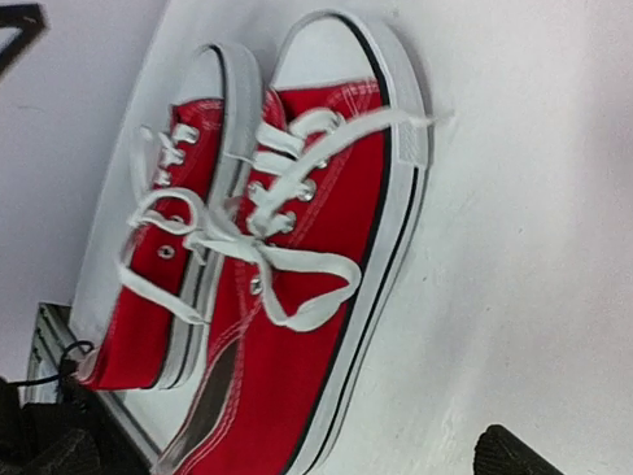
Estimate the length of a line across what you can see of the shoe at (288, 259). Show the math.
Actual size ≈ 9.9 cm
Endpoints: (199, 226), (387, 297)
Size in pixels = sqrt((387 - 199)^2 + (297 - 226)^2) = 201 px
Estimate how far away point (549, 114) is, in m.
0.165
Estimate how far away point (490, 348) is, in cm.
16.6
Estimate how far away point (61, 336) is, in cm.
46.4
